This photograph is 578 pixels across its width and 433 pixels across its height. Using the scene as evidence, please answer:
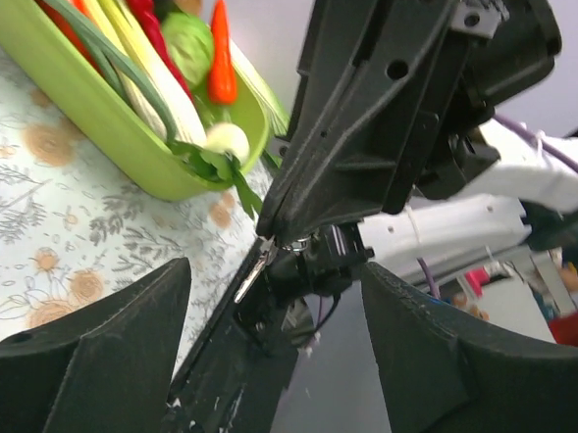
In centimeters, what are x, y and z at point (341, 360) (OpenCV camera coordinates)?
(8.3, 22.6, 60.3)

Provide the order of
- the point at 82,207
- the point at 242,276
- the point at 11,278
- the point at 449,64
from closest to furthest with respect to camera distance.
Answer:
the point at 449,64 < the point at 11,278 < the point at 82,207 < the point at 242,276

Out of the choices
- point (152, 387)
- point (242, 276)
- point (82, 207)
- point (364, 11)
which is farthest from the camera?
point (242, 276)

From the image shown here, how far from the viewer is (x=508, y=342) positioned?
2.90 inches

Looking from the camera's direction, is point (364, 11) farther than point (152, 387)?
Yes

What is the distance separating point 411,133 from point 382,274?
78 mm

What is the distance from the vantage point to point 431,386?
0.273 ft

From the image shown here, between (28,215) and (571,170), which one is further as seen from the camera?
(571,170)

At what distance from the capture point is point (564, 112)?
0.618m

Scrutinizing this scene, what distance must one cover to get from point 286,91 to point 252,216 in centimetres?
35.6

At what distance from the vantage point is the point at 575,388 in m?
0.047

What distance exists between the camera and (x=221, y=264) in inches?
18.70

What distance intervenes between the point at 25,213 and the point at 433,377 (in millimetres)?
336

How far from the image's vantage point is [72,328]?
7.9cm

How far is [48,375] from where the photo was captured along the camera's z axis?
6.0 cm

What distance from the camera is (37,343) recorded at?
0.224 ft

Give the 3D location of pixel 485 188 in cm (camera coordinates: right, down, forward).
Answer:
(17.9, -2.5, 35.4)

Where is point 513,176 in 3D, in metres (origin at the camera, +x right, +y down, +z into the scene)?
(0.200, -0.035, 0.347)

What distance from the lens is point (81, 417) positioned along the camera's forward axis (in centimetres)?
7.0

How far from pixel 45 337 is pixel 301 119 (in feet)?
0.346

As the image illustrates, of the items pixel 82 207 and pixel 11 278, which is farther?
pixel 82 207

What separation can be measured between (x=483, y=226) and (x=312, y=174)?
389mm

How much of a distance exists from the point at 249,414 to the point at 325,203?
0.336 m
